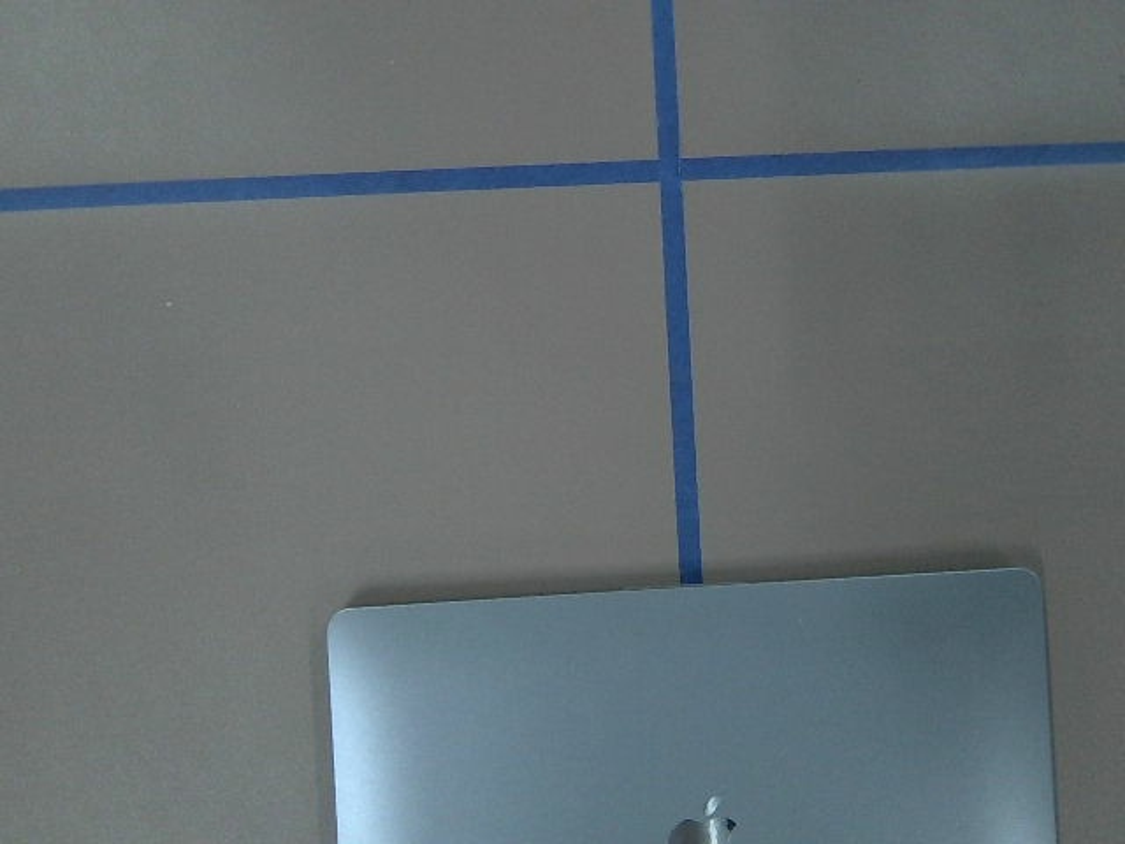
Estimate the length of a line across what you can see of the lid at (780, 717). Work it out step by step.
Physical size: about 30.4 cm
Endpoints: (332, 741), (1050, 704)
Apparent size = sqrt((1050 - 332)^2 + (741 - 704)^2) = 719 px
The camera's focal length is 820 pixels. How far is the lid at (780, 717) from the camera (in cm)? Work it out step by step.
Distance = focal length * physical size / apparent size = 820 * 30.4 / 719 = 34.7 cm
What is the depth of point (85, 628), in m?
0.35
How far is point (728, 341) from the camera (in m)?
0.36
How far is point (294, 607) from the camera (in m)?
0.35
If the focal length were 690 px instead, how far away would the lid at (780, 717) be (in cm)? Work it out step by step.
Distance = focal length * physical size / apparent size = 690 * 30.4 / 719 = 29.2 cm
